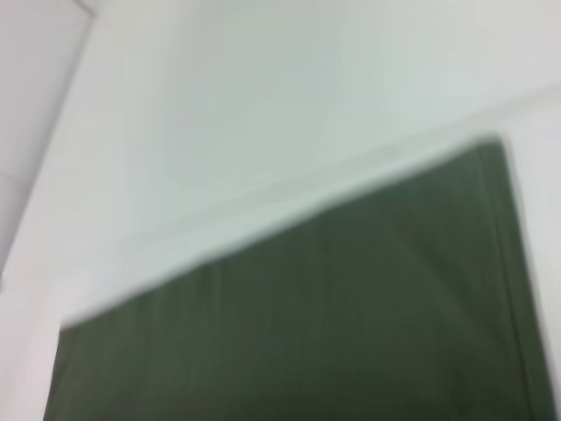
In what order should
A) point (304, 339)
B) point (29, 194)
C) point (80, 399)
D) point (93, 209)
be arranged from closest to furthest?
point (304, 339), point (80, 399), point (93, 209), point (29, 194)

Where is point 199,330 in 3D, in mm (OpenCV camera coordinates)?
(-77, 105, 475)

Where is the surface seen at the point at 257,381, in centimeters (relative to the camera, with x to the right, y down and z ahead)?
(-2.2, 12.9, 40.5)

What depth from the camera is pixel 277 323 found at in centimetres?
41.8

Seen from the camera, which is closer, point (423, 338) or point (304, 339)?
point (423, 338)

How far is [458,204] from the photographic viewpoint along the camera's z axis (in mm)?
356

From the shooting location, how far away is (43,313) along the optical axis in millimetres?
698

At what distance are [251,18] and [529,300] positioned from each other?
502mm

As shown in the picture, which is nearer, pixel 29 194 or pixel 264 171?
pixel 264 171

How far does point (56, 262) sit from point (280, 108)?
40.8 cm

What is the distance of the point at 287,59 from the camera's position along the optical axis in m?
0.571

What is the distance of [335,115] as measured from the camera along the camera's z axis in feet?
1.578

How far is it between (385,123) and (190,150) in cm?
27.2

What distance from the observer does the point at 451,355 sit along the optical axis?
314 millimetres

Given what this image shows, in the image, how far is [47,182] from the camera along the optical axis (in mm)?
903

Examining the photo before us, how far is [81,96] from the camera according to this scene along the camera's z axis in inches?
38.21

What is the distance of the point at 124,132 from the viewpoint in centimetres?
77.7

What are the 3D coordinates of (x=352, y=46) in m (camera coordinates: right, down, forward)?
(0.064, -0.157, 0.507)

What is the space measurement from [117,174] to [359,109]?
0.403 metres

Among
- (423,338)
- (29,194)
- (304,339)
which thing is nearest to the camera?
(423,338)

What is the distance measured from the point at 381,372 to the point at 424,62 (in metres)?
0.249

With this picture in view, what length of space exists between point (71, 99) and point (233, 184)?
1.987 ft

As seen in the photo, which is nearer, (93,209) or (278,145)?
(278,145)
